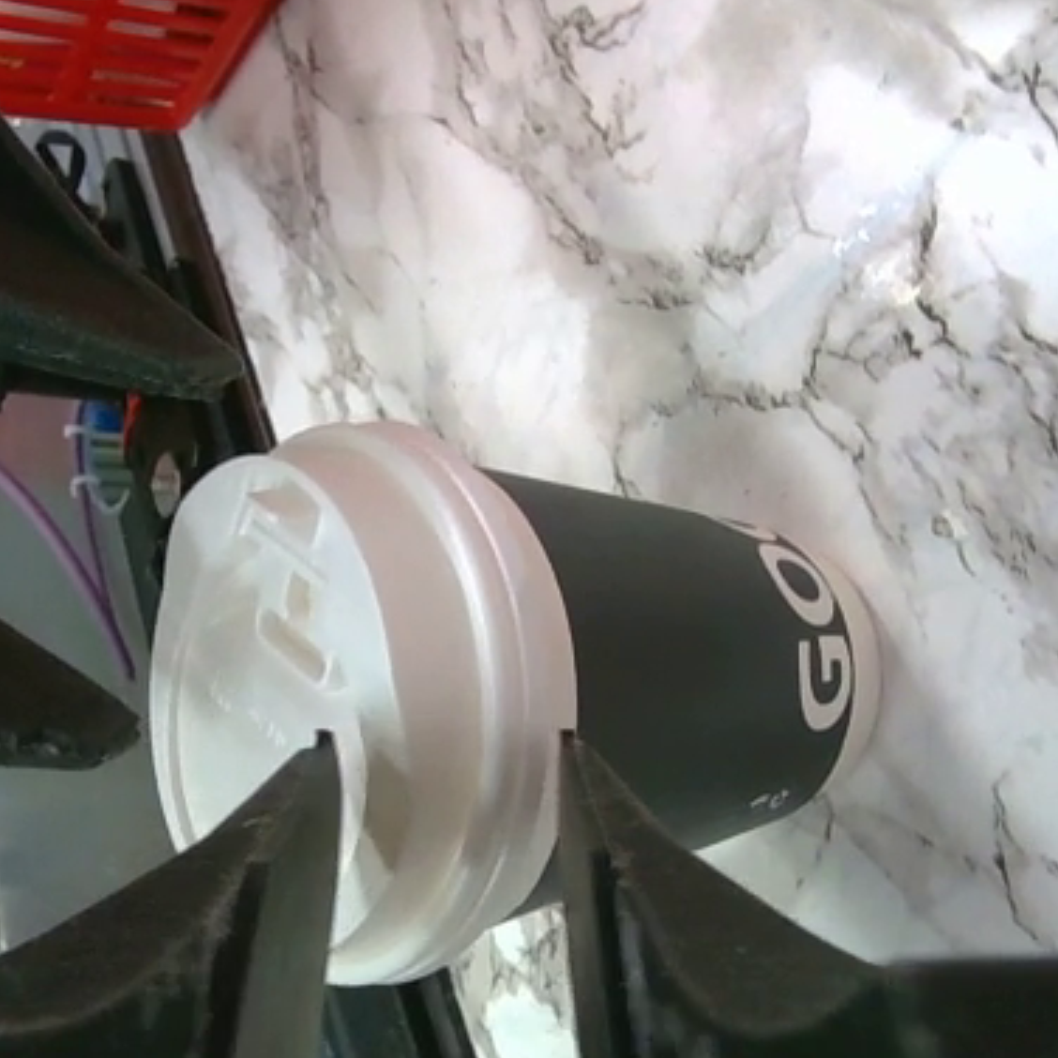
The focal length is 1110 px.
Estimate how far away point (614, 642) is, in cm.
16.9
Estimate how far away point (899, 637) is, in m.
0.223
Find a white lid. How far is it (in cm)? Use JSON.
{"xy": [361, 595], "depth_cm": 14.8}
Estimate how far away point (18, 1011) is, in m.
0.068
